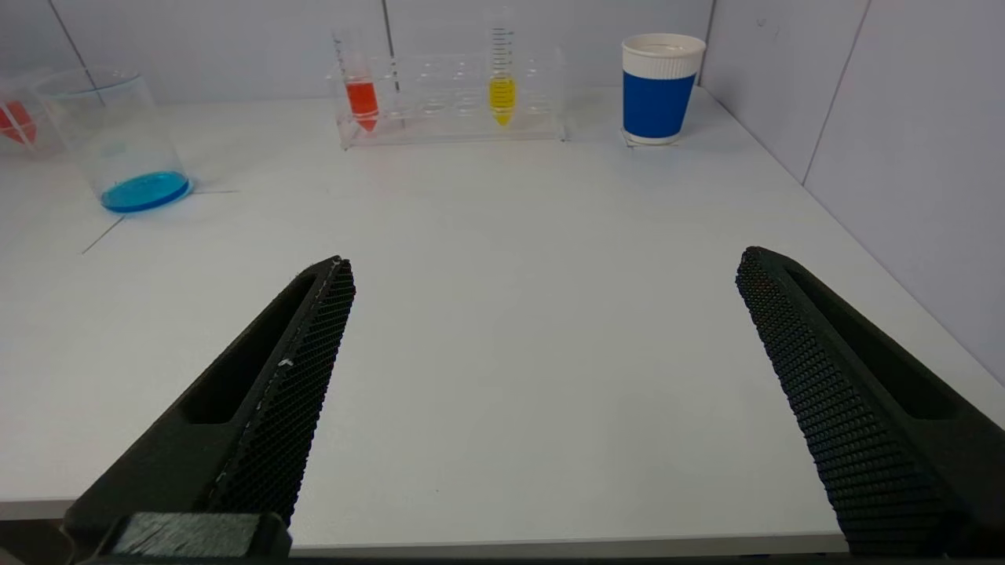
For a 50 millimetres opening, is the blue-and-white paper cup located at (661, 56) narrow enough?
A: Yes
B: No
Answer: B
How long is the blue-and-white paper cup located at (661, 56) please?
A: 58 millimetres
B: 107 millimetres
Answer: B
Depth to the blue-and-white paper cup located at (661, 56), please.
A: 454 millimetres
B: 239 millimetres
Answer: A
